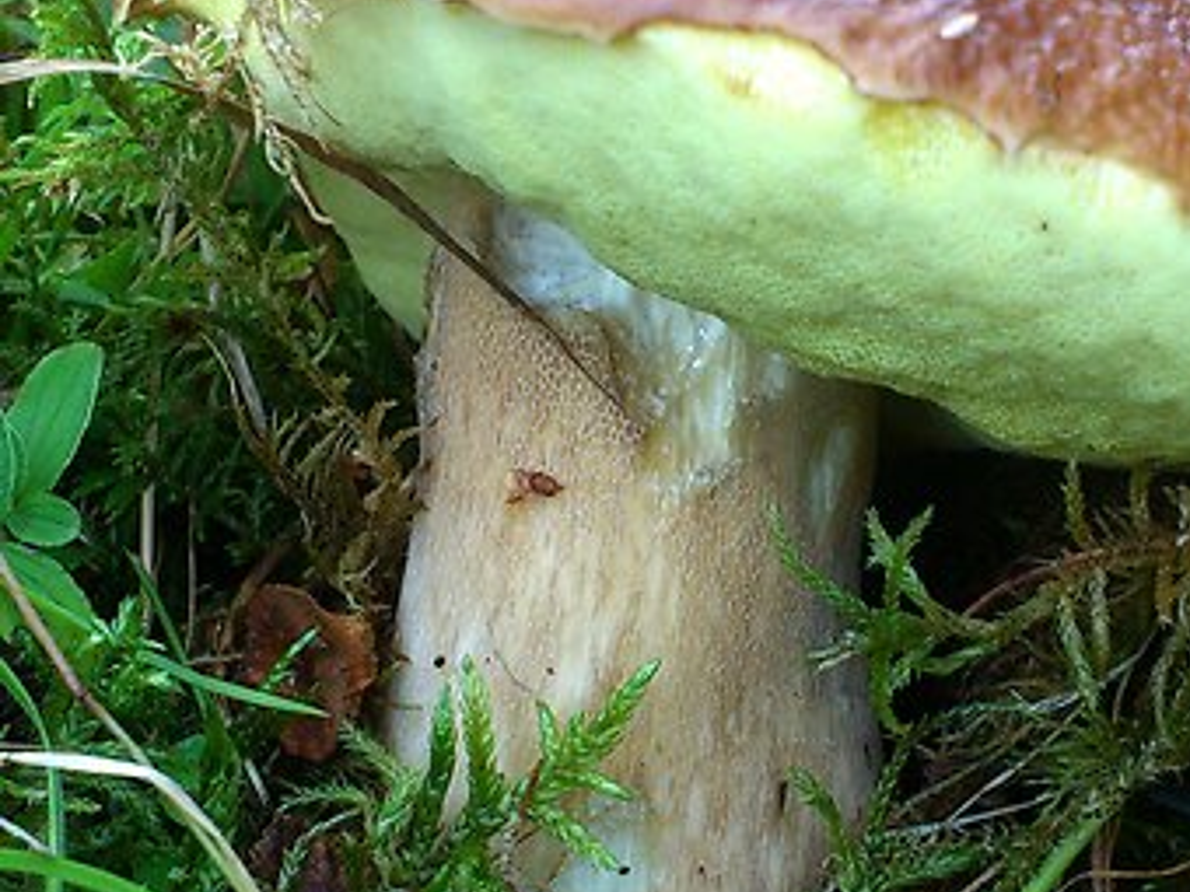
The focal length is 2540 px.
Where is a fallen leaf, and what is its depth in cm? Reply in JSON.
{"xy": [309, 669], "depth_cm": 30.2}
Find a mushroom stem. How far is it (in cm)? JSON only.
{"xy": [635, 575], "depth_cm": 28.3}
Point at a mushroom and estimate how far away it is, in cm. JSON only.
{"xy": [778, 250], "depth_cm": 22.6}
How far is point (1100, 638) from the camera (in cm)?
28.5
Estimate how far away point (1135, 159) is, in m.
0.21
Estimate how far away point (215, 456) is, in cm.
32.4
